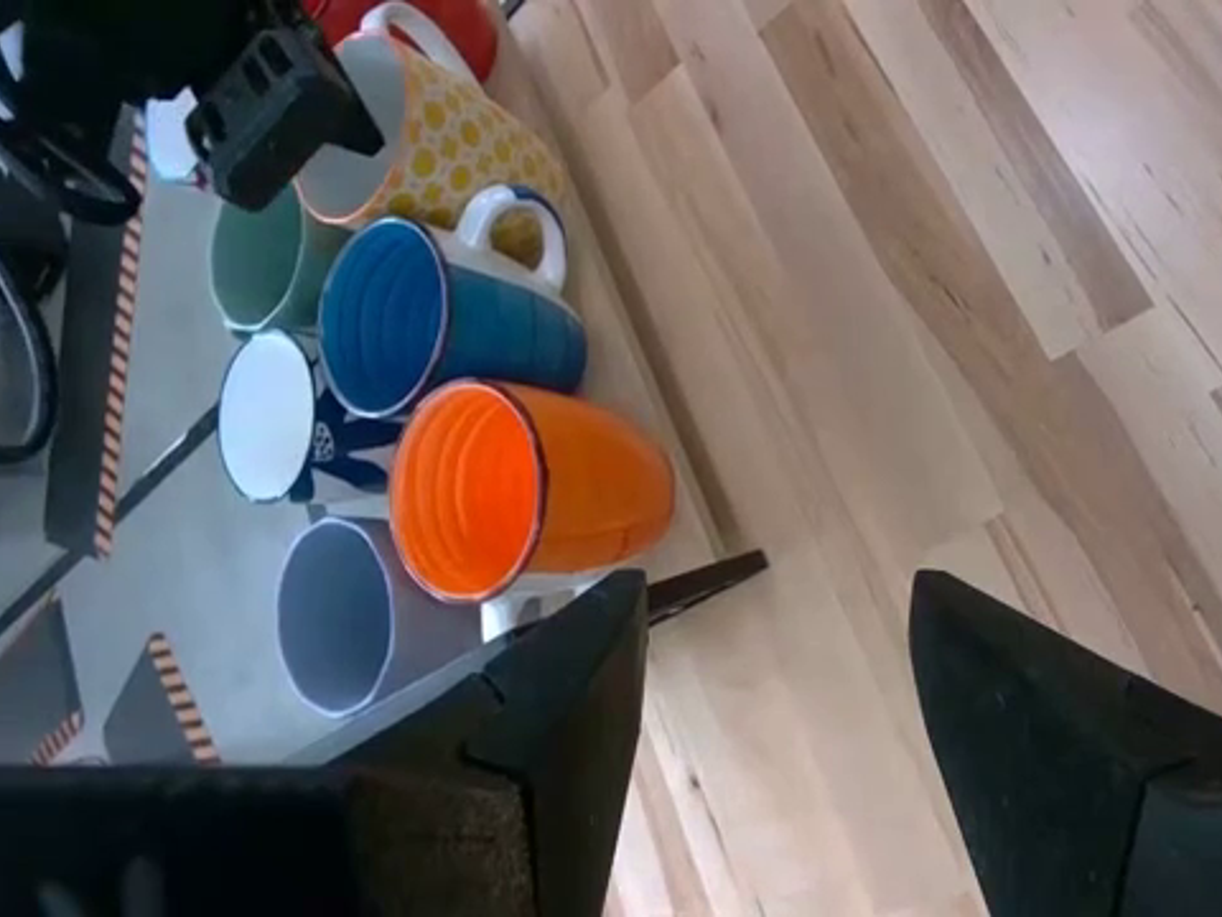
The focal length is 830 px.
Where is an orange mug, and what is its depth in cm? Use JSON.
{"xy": [533, 492], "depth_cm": 29.8}
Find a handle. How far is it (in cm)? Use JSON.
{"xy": [502, 199], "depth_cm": 35.0}
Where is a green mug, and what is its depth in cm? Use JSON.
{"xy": [271, 253], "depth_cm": 42.9}
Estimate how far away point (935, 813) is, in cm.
35.8
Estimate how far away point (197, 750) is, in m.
1.908
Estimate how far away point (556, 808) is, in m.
0.064
